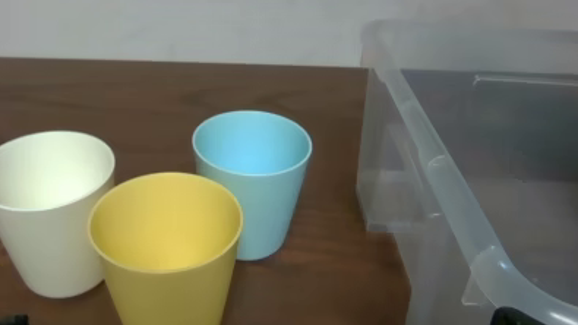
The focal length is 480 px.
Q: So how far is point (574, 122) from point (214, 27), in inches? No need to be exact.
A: 15 inches.
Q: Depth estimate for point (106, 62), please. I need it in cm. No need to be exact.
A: 58 centimeters.
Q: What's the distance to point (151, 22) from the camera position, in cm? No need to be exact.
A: 56 centimeters.
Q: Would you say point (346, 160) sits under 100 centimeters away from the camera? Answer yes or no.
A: Yes.
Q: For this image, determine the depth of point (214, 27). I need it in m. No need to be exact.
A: 0.57 meters.
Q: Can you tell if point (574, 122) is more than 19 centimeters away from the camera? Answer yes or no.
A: Yes.
